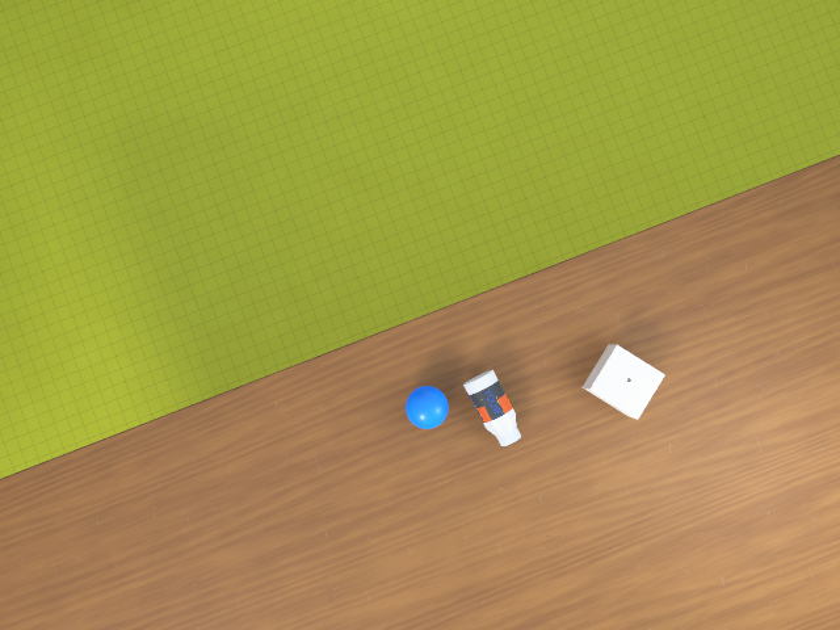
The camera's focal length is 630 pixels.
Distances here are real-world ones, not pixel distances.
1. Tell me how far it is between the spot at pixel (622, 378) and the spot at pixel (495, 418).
~6.9 in.
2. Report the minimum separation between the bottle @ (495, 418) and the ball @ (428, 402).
~1.1 in.
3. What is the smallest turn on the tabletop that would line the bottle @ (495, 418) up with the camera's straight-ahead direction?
~27°.
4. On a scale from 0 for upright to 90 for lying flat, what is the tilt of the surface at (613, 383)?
~90°.
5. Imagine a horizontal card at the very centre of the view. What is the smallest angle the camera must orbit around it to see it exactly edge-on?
~88°.
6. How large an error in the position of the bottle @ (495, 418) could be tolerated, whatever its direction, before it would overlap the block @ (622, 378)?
~4.0 in.
